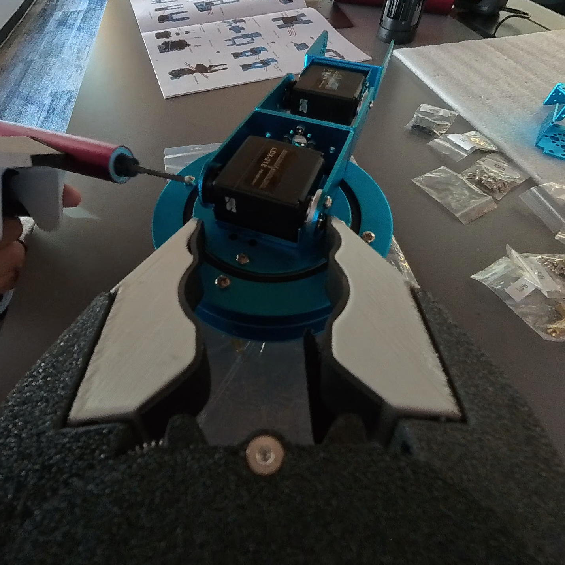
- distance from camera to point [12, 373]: 19 centimeters
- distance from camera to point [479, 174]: 29 centimeters
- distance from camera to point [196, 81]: 37 centimeters
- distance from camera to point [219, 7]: 48 centimeters
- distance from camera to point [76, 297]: 22 centimeters
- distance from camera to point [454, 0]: 48 centimeters
